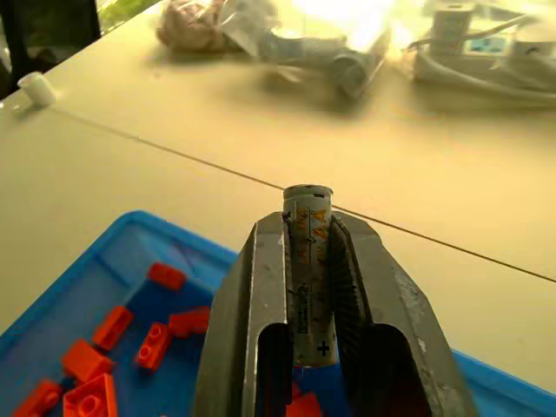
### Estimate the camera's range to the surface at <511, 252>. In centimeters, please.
23.0

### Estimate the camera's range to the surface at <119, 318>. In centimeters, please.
24.3

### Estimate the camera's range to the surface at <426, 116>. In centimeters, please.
33.6

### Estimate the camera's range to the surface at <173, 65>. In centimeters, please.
51.5

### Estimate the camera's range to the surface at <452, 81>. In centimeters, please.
33.1

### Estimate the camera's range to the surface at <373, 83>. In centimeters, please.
38.1

